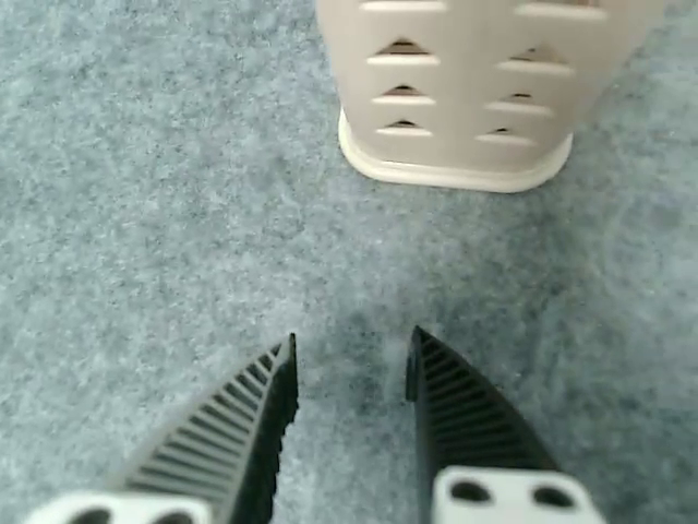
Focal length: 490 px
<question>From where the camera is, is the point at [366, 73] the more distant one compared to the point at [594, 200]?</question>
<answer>No</answer>
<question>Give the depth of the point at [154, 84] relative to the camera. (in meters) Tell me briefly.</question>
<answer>Maybe 0.13 m.</answer>
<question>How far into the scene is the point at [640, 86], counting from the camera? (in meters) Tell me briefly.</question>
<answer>I'd estimate 0.12 m.</answer>
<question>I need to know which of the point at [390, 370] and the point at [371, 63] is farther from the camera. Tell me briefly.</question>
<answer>The point at [390, 370], it's more distant.</answer>
